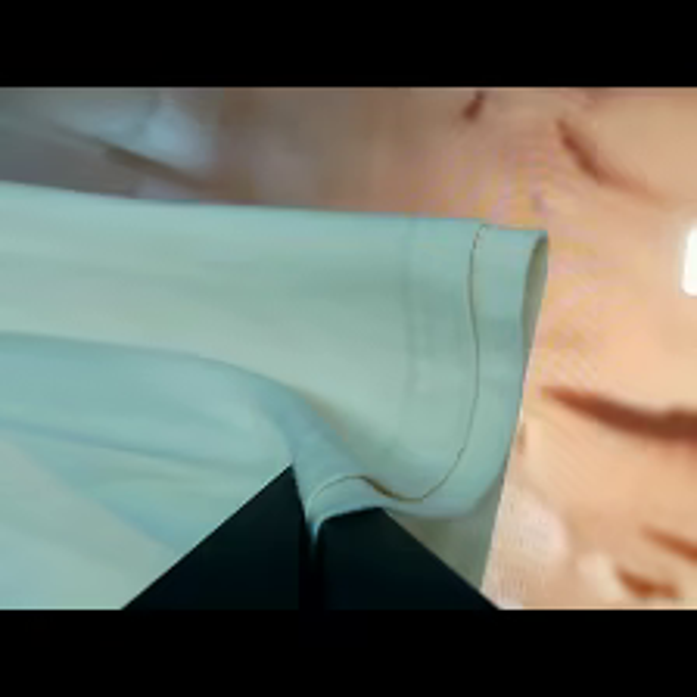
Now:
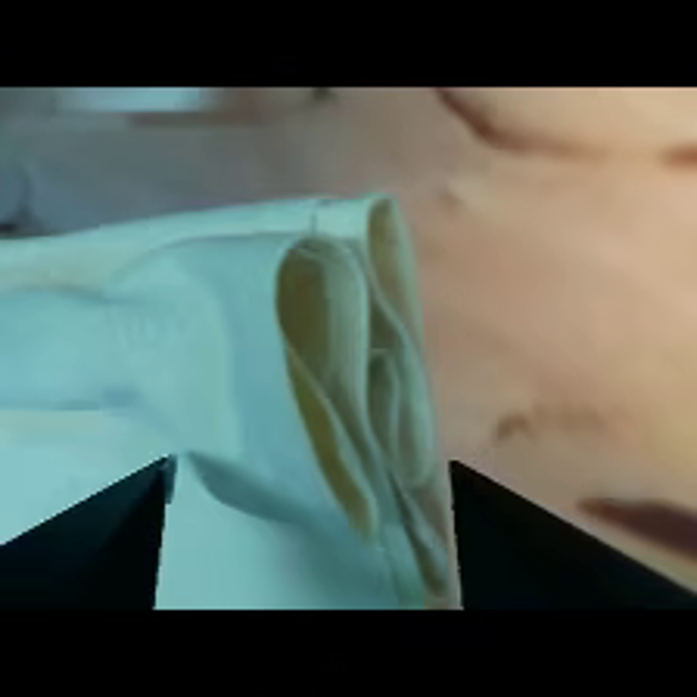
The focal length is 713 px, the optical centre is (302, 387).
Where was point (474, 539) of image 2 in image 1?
on the gripper
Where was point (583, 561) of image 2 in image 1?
on the gripper
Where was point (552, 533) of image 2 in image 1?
on the gripper
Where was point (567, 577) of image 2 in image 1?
on the gripper
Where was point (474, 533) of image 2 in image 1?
on the gripper
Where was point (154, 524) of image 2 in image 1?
on the gripper
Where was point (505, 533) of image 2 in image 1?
on the gripper
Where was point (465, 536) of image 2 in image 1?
on the gripper
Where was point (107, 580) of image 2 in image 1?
on the gripper
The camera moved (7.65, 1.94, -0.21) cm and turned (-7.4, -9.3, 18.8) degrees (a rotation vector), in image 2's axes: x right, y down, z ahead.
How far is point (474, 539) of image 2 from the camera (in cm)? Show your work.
Match in image 1: it moves with the camera, so can't triangulate
Depth by eye ≈ 18.0 cm
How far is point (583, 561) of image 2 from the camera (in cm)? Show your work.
Match in image 1: it moves with the camera, so can't triangulate
Depth by eye ≈ 14.3 cm
